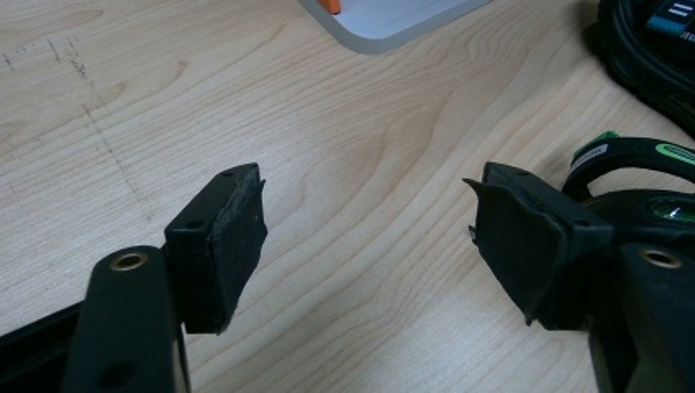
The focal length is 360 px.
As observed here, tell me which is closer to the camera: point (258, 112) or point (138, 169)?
point (138, 169)

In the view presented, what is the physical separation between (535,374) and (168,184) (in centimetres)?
18.4

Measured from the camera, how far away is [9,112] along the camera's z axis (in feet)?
0.549

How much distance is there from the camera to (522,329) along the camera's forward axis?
0.524 ft

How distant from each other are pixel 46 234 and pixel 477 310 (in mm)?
188

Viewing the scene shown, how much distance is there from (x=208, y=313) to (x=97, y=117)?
0.489 feet

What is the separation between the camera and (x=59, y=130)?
16.7cm

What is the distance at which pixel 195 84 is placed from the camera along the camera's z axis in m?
0.191

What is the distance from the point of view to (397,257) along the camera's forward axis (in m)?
0.166

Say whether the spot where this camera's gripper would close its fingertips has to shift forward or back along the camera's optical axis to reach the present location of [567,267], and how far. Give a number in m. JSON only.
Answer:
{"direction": "back", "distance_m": 0.036}

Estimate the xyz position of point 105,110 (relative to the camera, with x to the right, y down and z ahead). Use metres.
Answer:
(-0.120, -0.043, 0.176)

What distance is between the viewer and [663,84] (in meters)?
0.224

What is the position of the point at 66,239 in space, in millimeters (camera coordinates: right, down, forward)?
(-117, 18, 147)

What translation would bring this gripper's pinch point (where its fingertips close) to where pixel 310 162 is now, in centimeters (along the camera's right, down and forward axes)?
(-2.4, -1.3, 7.4)

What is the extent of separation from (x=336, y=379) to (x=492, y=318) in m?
0.074

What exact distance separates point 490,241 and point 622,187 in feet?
0.539

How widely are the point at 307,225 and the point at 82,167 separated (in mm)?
106

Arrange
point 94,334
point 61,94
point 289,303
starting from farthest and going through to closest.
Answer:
point 61,94 > point 289,303 > point 94,334

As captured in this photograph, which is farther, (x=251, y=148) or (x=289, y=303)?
(x=251, y=148)

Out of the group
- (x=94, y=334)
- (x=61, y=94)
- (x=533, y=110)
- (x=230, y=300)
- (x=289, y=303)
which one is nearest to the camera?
(x=94, y=334)

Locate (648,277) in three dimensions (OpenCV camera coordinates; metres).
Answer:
(0.053, 0.014, 0.062)

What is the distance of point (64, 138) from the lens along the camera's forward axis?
0.545ft

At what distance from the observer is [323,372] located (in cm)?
14.0

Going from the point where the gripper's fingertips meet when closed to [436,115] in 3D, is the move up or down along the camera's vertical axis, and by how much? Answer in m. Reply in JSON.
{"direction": "up", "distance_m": 0.043}

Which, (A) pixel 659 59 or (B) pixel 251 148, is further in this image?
(A) pixel 659 59

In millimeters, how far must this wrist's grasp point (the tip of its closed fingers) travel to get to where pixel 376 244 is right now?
66

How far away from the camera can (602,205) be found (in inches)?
5.10
